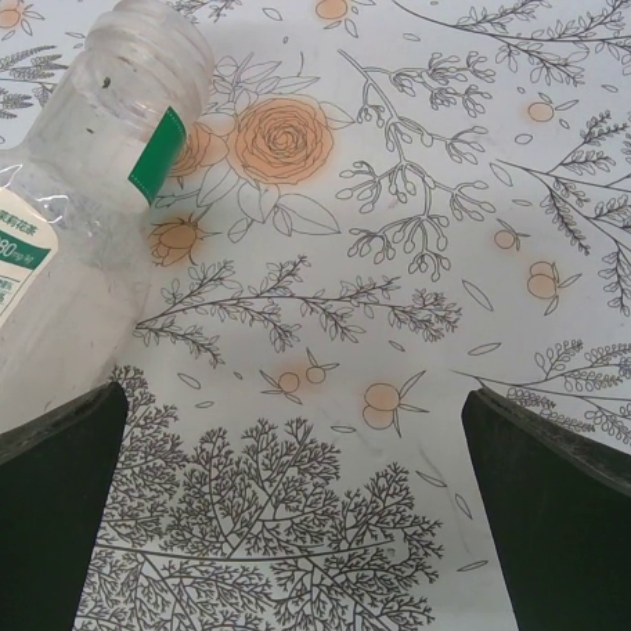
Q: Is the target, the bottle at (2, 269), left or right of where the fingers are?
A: Left.
